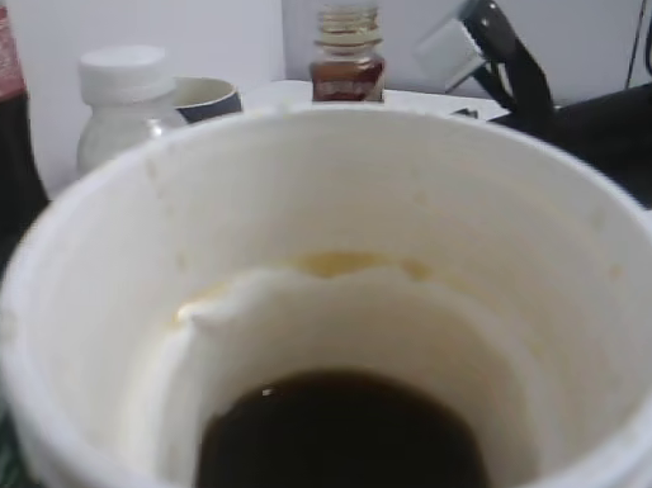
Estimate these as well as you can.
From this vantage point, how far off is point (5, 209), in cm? Around 35.5 centimeters
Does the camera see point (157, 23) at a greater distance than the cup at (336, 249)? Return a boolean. True
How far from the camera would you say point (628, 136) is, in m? Around 0.265 meters
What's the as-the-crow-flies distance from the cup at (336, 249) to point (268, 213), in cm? Around 1.5 centimeters
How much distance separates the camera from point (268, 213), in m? Around 0.107 meters
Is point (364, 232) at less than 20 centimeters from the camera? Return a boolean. True
